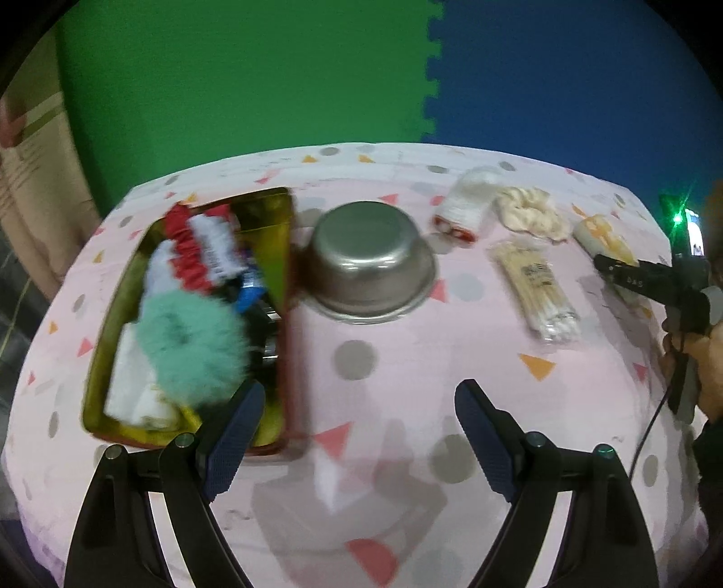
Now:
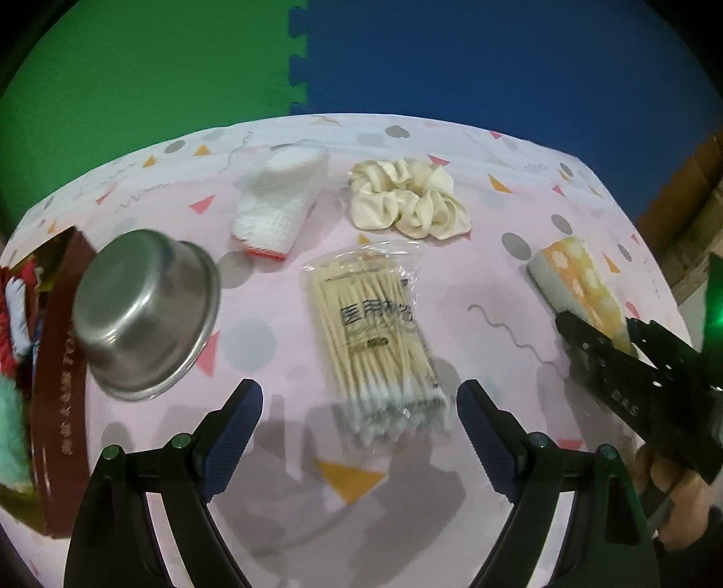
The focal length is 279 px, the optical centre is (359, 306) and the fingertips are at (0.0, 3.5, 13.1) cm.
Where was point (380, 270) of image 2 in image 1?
[534, 251]
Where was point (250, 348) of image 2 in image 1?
[469, 289]
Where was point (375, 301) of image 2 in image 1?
[540, 264]
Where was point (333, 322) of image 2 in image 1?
[520, 274]
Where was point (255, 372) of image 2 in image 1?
[476, 302]
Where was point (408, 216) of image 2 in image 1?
[538, 224]
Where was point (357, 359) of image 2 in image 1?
[538, 291]
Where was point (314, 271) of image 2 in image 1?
[495, 249]
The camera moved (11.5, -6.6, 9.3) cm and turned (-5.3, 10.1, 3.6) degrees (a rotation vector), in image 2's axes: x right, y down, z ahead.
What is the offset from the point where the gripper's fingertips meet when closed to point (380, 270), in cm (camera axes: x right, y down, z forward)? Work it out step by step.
Same point in image 1: (534, 251)
Lens distortion: too large to triangulate
Depth by eye ≈ 16.5 cm
Right of the camera = (x - centre x) * depth / focal length = (380 - 359) * 16.5 / 279 = 1.2 cm
Down from the camera = (y - centre y) * depth / focal length = (270 - 306) * 16.5 / 279 = -2.1 cm
Offset = (right, down, depth) - fingertips = (1.2, -2.1, 16.5) - (0.0, 3.5, 13.1) = (1.2, -5.6, 3.4) cm
Is that point where the fingertips would close? no
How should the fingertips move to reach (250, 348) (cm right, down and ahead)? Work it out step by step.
Same point in image 1: (469, 289)
Lens distortion: too large to triangulate
Depth by eye ≈ 15.2 cm
Right of the camera ≈ -6.3 cm
Down from the camera ≈ 2.4 cm
Offset = (right, down, depth) - fingertips = (-6.3, 2.4, 15.2) - (0.0, 3.5, 13.1) = (-6.3, -1.1, 2.1) cm
Is that point where the fingertips would close? no
